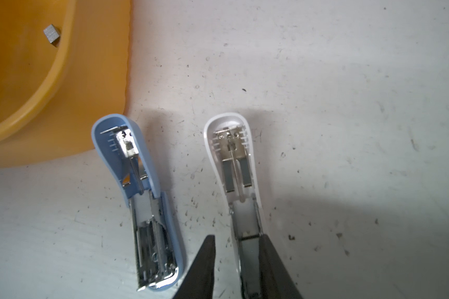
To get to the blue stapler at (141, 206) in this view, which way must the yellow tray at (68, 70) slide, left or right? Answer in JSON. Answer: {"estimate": "right"}
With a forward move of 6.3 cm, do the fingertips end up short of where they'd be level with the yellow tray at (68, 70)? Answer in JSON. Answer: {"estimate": false}
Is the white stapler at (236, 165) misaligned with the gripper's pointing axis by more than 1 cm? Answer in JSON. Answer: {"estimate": true}
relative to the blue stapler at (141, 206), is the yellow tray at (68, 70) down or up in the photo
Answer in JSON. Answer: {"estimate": "up"}
